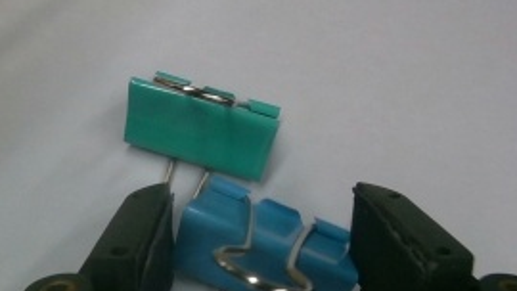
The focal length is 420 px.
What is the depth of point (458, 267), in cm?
6.3
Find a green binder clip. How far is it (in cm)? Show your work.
Pixel: (190, 121)
Edges: (129, 104), (270, 146)
Size in pixels = √((270 − 129)² + (146 − 104)²) = 147 px
Physical size ≈ 4.1 cm
Depth = focal length × physical size ÷ size in pixels = 420 × 4.1 ÷ 147 = 11.7 cm
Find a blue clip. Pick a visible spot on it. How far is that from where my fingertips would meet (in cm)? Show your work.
Where the fingertips would meet: pixel (257, 219), depth ≈ 11.4 cm
Blue clip: pixel (223, 223), depth ≈ 8.9 cm
Forward = object depth − fingertip depth = 8.9 − 11.4 = -2.5 cm
Right of the fingertips ≈ -0.9 cm
Down from the fingertips ≈ -0.1 cm
Total distance = √(forward² + right² + down²) = √((-2.5)² + (-0.9)² + (-0.1)²) = 2.7 cm
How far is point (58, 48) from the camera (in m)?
0.142
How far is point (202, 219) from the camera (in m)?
0.089
